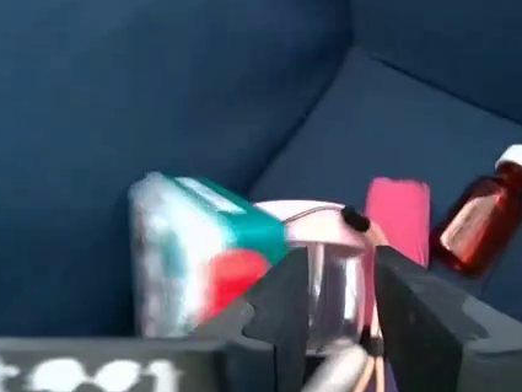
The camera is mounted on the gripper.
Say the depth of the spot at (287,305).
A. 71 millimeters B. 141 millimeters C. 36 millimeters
A.
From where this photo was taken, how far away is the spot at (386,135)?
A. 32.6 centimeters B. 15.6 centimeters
A.
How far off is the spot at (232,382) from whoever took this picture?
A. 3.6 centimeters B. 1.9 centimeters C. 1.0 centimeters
A.
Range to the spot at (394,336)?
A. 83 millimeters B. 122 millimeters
A.
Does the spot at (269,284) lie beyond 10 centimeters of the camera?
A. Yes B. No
B.
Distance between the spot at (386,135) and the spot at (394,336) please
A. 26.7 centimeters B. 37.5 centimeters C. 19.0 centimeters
A.
